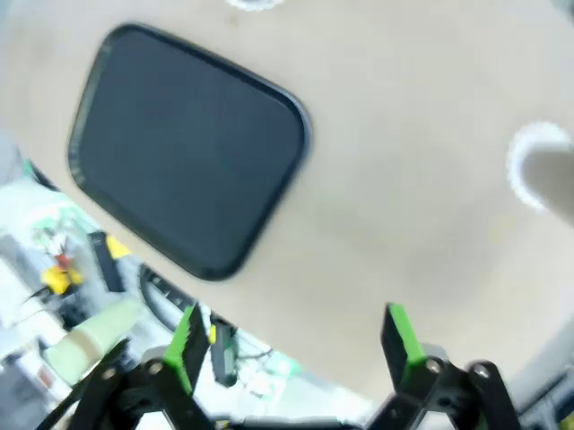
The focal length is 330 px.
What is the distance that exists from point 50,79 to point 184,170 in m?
0.33

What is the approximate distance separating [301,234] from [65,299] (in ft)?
2.34

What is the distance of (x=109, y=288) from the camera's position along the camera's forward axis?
668 mm

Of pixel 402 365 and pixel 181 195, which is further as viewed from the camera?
pixel 181 195

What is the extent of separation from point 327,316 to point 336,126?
9.12 inches

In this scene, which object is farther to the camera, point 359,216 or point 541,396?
point 541,396

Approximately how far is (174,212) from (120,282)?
380 millimetres

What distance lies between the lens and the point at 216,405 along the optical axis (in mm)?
719

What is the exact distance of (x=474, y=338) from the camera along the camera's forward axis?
1.186 feet

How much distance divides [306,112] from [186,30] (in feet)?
0.61

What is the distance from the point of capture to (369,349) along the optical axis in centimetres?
40.3

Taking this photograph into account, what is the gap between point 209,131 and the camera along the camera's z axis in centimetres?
36.0

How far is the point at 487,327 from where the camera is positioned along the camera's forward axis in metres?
0.35

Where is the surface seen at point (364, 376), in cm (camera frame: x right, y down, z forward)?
(10.4, 21.7, 41.8)

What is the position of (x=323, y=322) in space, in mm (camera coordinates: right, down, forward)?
(41, 129, 406)

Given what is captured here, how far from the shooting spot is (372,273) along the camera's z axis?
1.212 ft

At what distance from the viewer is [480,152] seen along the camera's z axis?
300 mm

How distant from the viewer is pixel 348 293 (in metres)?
0.39

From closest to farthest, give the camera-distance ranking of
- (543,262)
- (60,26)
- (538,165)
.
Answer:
(538,165), (543,262), (60,26)

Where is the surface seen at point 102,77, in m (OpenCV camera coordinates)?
(-0.266, -0.205, 0.373)

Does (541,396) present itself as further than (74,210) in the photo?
No

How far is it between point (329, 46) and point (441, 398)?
1.073ft

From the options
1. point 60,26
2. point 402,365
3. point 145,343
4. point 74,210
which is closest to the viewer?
point 402,365
